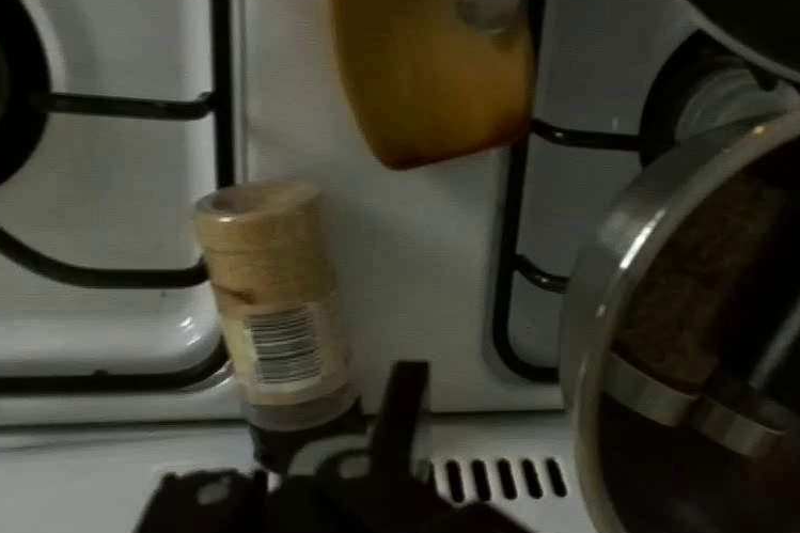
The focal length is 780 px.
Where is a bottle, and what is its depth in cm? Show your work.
Pixel: (282, 313)
Edge pixels: (249, 182), (313, 428)
Apparent span = √((313 − 249)² + (428 − 182)²) = 254 px
Real span ≈ 9.1 cm
Depth = focal length × real span ÷ apparent span = 780 × 9.1 ÷ 254 = 27.9 cm
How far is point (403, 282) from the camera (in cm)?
32.1
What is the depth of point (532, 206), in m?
0.34
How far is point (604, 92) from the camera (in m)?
0.34
